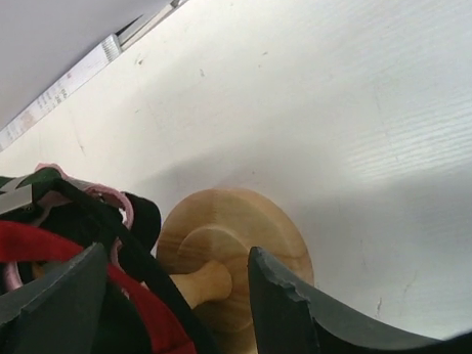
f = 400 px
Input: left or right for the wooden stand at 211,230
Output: My answer: right.
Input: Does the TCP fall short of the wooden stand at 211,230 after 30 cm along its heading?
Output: No.
